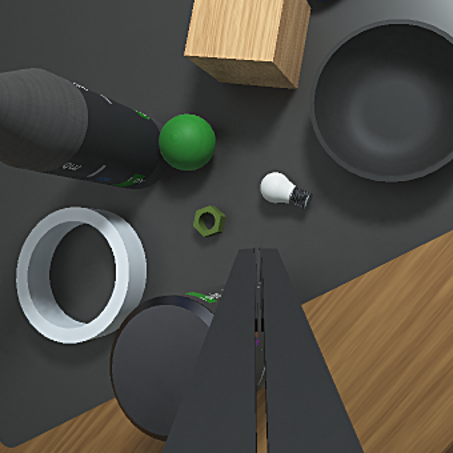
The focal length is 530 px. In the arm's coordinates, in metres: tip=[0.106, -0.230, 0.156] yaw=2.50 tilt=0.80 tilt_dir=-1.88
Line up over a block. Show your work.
Block: at (249, 25)
Spot straight below the gripper: (357, 249)
Offset right in the image ≈ -0.052 m
Offset up in the image ≈ 0.137 m
Image right, in the arm's axes = (cos(yaw), sin(yaw)) = (cos(2.50), sin(2.50)) = (-0.801, 0.598)
Image up, in the arm's axes = (-sin(yaw), cos(yaw)) = (-0.598, -0.801)
Move = offset right * image right + offset up * image up = -0.052 * (-0.801, 0.598) + 0.137 * (-0.598, -0.801) = (-0.040, -0.141) m
New position = tip + move = (0.106, -0.230) + (-0.040, -0.141) = (0.066, -0.371) m
Distance to move = sqrt((-0.040)^2 + (-0.141)^2) = 0.147 m
Lined up before moving (within 0.02 m)? 0.147 >= 0.02, so no
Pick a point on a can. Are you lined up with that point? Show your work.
Can: at (165, 356)
Spot straight below the gripper: (357, 249)
Offset right in the image ≈ -0.075 m
Offset up in the image ≈ -0.047 m
Image right, in the arm's axes = (cos(yaw), sin(yaw)) = (cos(2.50), sin(2.50)) = (-0.801, 0.598)
Image up, in the arm's axes = (-sin(yaw), cos(yaw)) = (-0.598, -0.801)
Move = offset right * image right + offset up * image up = -0.075 * (-0.801, 0.598) + (-0.047) * (-0.598, -0.801) = (0.088, -0.007) m
New position = tip + move = (0.106, -0.230) + (0.088, -0.007) = (0.194, -0.237) m
Distance to move = sqrt(0.088^2 + (-0.007)^2) = 0.088 m
Lined up (within 0.02 m)? 0.088 >= 0.02, so no
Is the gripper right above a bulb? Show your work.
Bulb: at (284, 191)
Spot straight below the gripper: (357, 249)
Offset right in the image ≈ -0.044 m
Offset up in the image ≈ 0.038 m
Image right, in the arm's axes = (cos(yaw), sin(yaw)) = (cos(2.50), sin(2.50)) = (-0.801, 0.598)
Image up, in the arm's axes = (-sin(yaw), cos(yaw)) = (-0.598, -0.801)
Move = offset right * image right + offset up * image up = -0.044 * (-0.801, 0.598) + 0.038 * (-0.598, -0.801) = (0.013, -0.057) m
New position = tip + move = (0.106, -0.230) + (0.013, -0.057) = (0.119, -0.287) m
Distance to move = sqrt(0.013^2 + (-0.057)^2) = 0.058 m
Lined up (within 0.02 m)? 0.058 >= 0.02, so no
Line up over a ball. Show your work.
Ball: at (187, 141)
Spot straight below the gripper: (357, 249)
Offset right in the image ≈ -0.104 m
Offset up in the image ≈ 0.073 m
Image right, in the arm's axes = (cos(yaw), sin(yaw)) = (cos(2.50), sin(2.50)) = (-0.801, 0.598)
Image up, in the arm's axes = (-sin(yaw), cos(yaw)) = (-0.598, -0.801)
Move = offset right * image right + offset up * image up = -0.104 * (-0.801, 0.598) + 0.073 * (-0.598, -0.801) = (0.040, -0.121) m
New position = tip + move = (0.106, -0.230) + (0.040, -0.121) = (0.146, -0.351) m
Distance to move = sqrt(0.040^2 + (-0.121)^2) = 0.127 m
Lined up before moving (within 0.02 m)? 0.127 >= 0.02, so no
